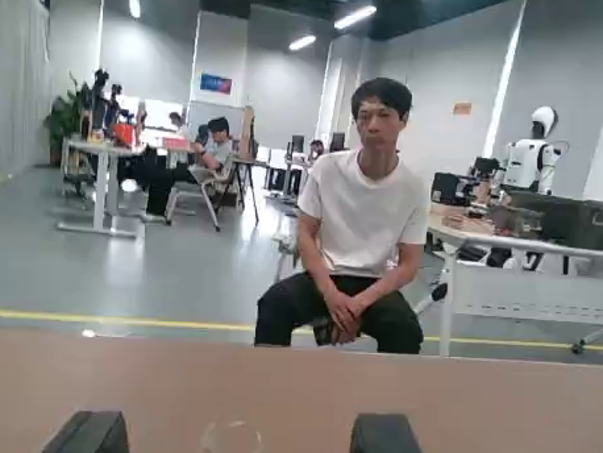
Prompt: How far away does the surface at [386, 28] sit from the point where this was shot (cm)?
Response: 680.7

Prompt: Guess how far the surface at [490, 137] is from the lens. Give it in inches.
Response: 221.5

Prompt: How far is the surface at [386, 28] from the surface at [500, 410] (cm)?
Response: 685.1

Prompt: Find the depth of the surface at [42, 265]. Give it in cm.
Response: 318.7

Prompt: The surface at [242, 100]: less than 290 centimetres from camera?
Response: No

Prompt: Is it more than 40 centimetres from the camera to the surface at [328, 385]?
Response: Yes

